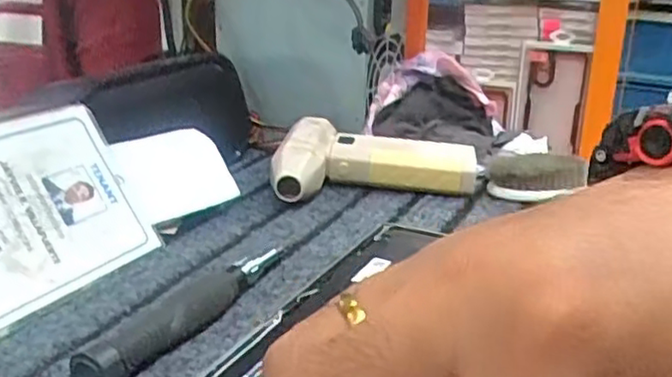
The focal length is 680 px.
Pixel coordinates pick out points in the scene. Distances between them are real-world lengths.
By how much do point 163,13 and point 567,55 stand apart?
658 millimetres

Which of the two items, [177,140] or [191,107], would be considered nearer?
[177,140]

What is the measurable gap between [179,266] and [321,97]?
230 millimetres

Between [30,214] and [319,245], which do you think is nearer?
[30,214]

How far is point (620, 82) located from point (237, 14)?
1831mm

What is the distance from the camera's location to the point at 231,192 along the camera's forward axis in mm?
436

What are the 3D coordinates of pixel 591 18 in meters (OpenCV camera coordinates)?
(0.372, -0.247, 0.993)

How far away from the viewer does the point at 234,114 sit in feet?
1.745

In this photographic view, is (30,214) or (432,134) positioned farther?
(432,134)

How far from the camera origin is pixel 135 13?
56.6 centimetres

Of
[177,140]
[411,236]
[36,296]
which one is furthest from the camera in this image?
[177,140]

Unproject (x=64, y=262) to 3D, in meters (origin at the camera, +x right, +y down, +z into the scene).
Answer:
(-0.138, 0.038, 0.347)

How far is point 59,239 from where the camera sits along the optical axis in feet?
1.150

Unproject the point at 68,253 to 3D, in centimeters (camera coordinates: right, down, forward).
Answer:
(-13.8, 3.3, 35.1)

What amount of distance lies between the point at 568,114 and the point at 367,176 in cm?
65.4

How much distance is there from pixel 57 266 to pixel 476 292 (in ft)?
0.868

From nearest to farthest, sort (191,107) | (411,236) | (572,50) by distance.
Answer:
(411,236), (191,107), (572,50)

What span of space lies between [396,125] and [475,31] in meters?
0.533

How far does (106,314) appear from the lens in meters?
0.327

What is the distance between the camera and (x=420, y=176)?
0.472 m

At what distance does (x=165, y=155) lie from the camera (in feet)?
1.378

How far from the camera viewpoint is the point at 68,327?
31.6 centimetres

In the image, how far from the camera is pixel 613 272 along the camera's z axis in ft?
0.447
